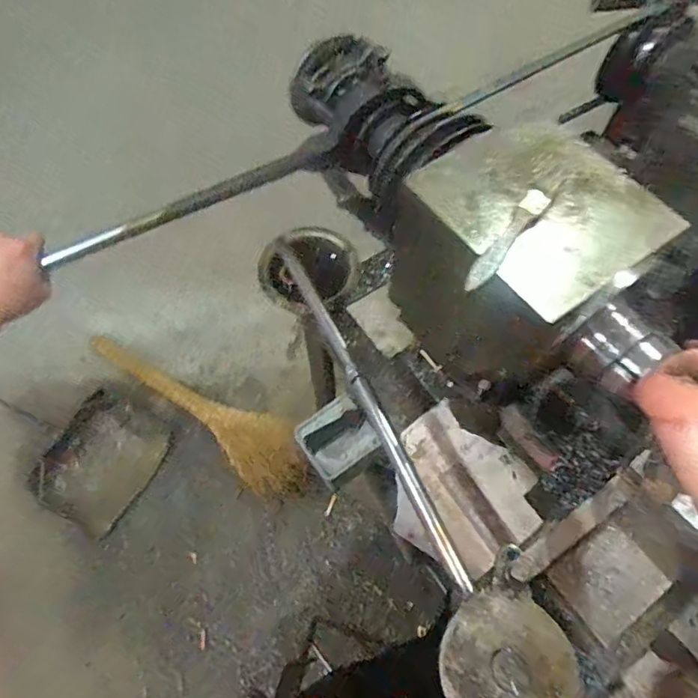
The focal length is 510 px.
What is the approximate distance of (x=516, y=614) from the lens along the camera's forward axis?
400 millimetres

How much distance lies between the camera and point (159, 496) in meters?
1.341

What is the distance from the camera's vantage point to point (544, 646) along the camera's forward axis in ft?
1.271

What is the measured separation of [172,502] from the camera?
1.334 m

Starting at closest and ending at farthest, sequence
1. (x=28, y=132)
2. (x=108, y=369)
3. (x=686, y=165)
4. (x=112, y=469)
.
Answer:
(x=28, y=132) → (x=686, y=165) → (x=112, y=469) → (x=108, y=369)

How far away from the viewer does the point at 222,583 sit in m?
1.255

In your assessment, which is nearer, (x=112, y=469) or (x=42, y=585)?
(x=42, y=585)

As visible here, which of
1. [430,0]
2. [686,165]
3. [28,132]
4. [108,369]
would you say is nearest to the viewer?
[28,132]

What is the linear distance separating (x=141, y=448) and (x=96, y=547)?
262mm

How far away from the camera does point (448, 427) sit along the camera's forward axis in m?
0.629

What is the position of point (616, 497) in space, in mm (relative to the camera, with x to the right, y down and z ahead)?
(225, 125, 430)

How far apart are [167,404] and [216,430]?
6.73 inches

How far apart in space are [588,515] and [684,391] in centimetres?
14.3

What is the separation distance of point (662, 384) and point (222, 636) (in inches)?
46.99

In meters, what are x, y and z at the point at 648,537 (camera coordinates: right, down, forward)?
(0.256, 0.161, 0.436)

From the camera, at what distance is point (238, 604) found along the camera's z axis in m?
1.243

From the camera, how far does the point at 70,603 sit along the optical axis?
3.859 feet

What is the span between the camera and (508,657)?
0.388m

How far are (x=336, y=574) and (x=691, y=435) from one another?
3.554 ft

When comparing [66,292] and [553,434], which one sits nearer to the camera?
[553,434]

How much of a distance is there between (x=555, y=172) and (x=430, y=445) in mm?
344

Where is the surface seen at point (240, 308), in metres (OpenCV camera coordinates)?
(-0.338, -0.127, 1.586)

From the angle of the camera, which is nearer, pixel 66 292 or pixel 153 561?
pixel 153 561
